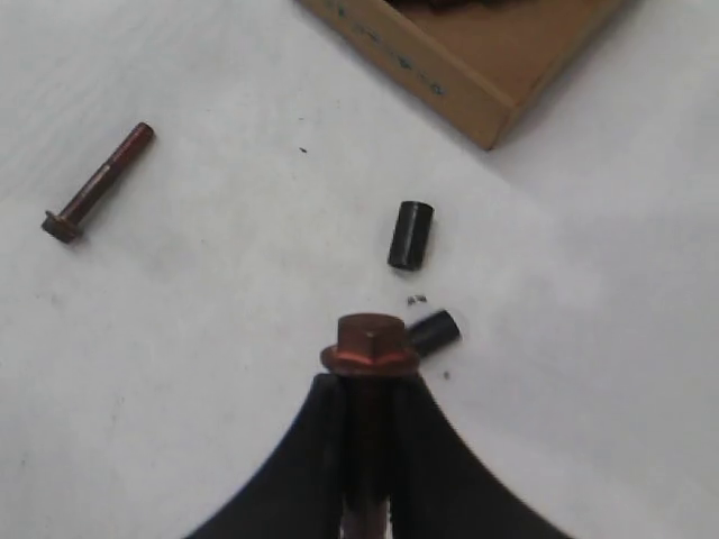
The actual distance between the copper bolt located at <369, 343> and the spot at <69, 183> is close to 0.249 metres.
The actual distance between the spot at <226, 445> and the spot at <672, 83> is close to 0.307 metres.
The actual distance between the spot at <516, 510> and the spot at <383, 171> is close to 0.240 metres.
The actual distance between the spot at <680, 45> and the spot at <161, 442> is close to 0.351 metres.
Seen from the camera, the copper bolt located at <369, 343> lies at a depth of 0.100 metres.
In this image, the depth of the spot at <383, 171> is roughly 0.295 metres.
Judging by eye, the spot at <516, 510> is 0.066 metres from the camera.
